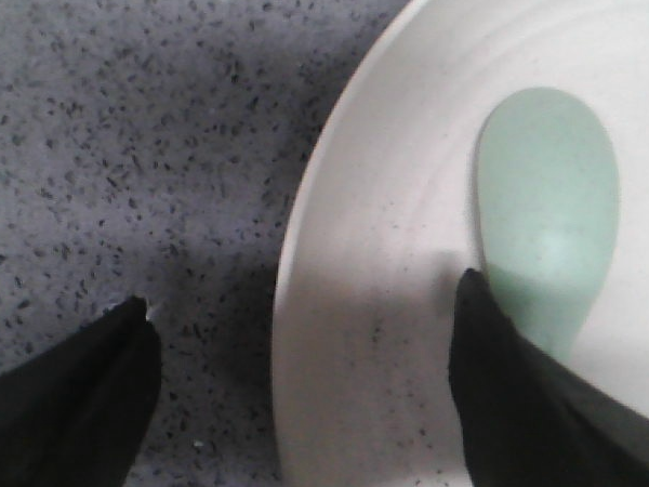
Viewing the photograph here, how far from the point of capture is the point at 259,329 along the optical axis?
14.1 cm

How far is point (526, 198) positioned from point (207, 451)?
0.343ft

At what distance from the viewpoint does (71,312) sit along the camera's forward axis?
13.7 cm

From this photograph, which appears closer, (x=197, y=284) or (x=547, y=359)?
(x=547, y=359)

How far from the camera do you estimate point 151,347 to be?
0.109 metres

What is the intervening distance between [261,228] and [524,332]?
7.5cm

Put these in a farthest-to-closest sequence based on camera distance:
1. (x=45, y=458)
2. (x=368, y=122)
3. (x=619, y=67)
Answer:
(x=619, y=67)
(x=368, y=122)
(x=45, y=458)

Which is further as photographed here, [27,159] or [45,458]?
[27,159]

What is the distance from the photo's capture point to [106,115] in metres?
0.138

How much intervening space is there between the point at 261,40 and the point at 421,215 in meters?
0.064

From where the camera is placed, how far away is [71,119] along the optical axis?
13.7 centimetres

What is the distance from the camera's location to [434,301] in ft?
0.473

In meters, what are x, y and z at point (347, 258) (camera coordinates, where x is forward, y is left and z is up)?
(0.133, -0.006, -0.004)

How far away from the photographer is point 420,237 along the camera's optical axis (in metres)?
0.142

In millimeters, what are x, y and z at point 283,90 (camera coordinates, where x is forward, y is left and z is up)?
(141, 11, 41)

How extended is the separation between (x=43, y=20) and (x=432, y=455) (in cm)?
15.3

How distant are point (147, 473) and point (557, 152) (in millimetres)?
133

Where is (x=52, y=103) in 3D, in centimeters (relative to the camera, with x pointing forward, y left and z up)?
(13.7, 7.1, 3.7)

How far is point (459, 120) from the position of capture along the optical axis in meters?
0.139

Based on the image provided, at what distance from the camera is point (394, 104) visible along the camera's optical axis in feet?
0.414

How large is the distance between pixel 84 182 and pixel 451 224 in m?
0.097

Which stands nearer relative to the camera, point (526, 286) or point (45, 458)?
point (45, 458)

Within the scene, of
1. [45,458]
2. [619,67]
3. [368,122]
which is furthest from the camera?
[619,67]
